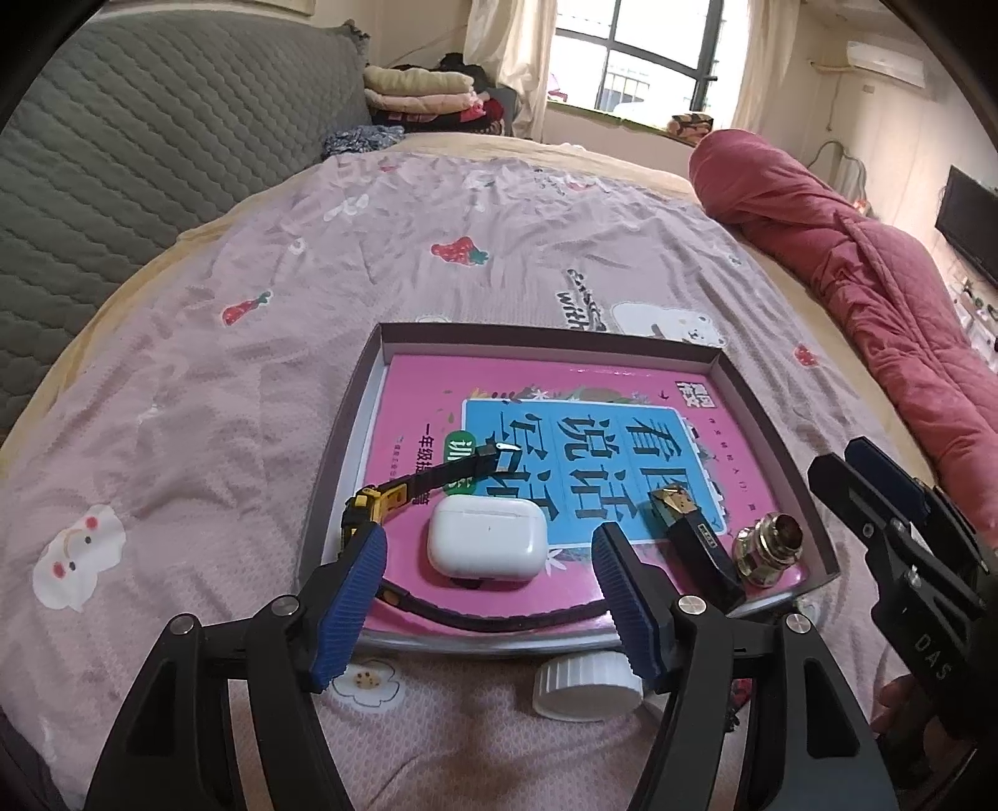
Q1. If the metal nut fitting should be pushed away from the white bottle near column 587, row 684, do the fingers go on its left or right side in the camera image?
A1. left

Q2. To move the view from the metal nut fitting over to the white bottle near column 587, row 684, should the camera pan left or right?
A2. left

